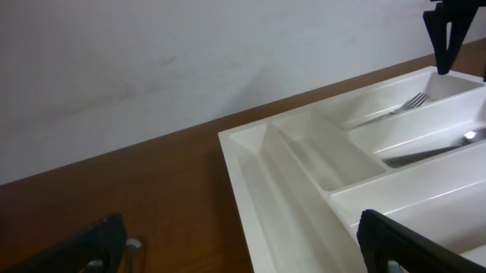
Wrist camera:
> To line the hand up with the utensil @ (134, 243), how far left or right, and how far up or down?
141 millimeters to the left, 190 millimeters down
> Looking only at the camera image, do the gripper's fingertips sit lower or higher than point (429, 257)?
higher
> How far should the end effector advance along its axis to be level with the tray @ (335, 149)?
258 millimeters
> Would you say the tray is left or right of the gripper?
right
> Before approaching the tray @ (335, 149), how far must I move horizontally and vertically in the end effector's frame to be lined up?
139 millimeters to the right, 109 millimeters down
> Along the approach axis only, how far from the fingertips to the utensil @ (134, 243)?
152 millimeters
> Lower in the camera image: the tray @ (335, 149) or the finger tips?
the finger tips
